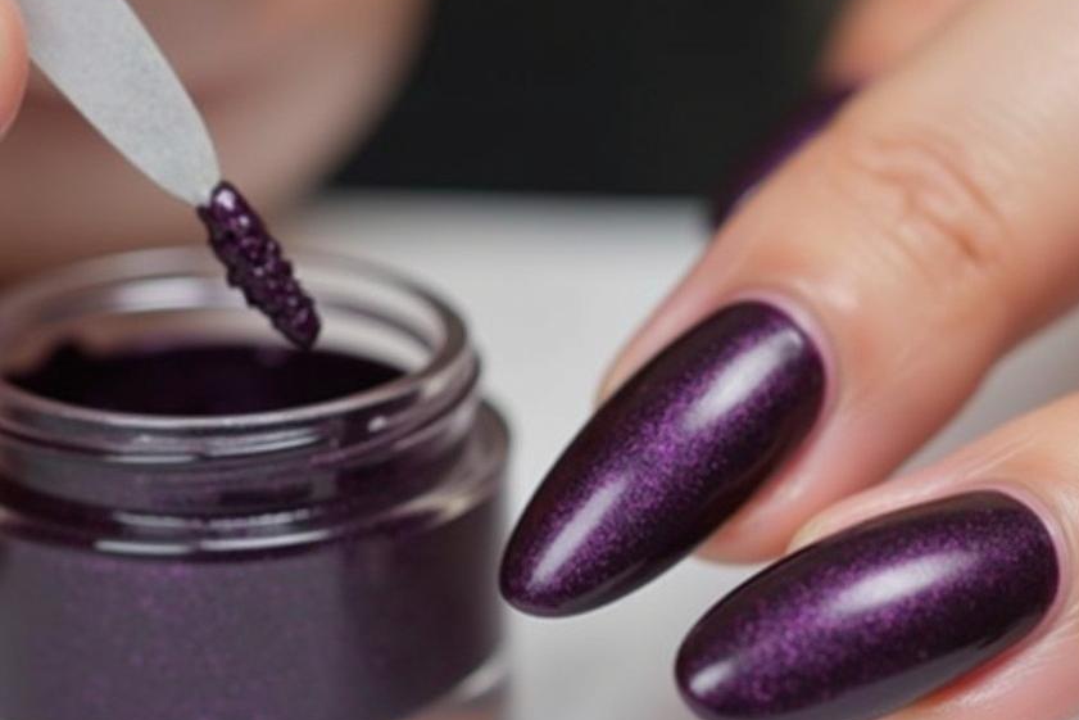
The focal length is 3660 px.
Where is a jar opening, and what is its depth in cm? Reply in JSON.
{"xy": [198, 377], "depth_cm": 21.7}
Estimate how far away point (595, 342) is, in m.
0.279
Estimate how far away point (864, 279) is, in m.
0.212
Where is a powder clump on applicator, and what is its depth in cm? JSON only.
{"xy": [259, 265], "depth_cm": 19.7}
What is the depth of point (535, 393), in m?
0.268
